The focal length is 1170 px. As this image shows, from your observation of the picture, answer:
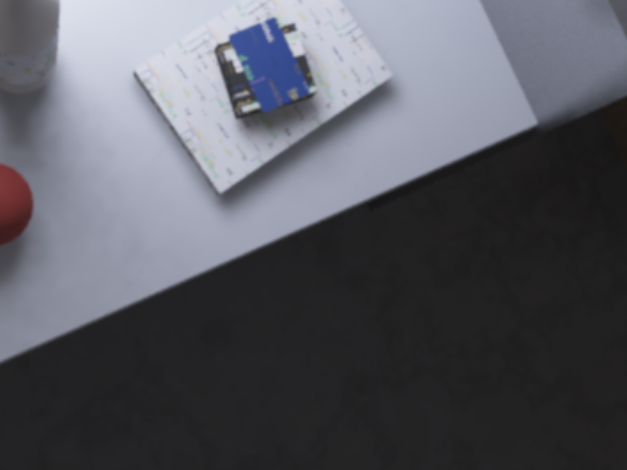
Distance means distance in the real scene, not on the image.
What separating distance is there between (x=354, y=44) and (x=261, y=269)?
2.362ft

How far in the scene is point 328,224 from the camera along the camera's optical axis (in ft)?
6.298

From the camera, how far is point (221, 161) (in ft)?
3.868

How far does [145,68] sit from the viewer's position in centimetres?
117.1

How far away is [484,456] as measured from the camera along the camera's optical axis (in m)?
1.937

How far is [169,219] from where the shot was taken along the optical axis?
1183 mm

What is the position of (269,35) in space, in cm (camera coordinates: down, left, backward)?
(-20.1, 4.4, -117.3)

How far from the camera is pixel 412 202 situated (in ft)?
6.417

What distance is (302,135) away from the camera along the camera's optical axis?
1201 millimetres

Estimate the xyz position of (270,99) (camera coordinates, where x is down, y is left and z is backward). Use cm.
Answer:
(-13.5, 4.2, -116.7)

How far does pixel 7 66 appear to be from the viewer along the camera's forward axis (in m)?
1.053

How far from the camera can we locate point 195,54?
1.185 meters

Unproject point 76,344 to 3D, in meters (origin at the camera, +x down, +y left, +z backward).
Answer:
(0.170, 0.367, -1.807)
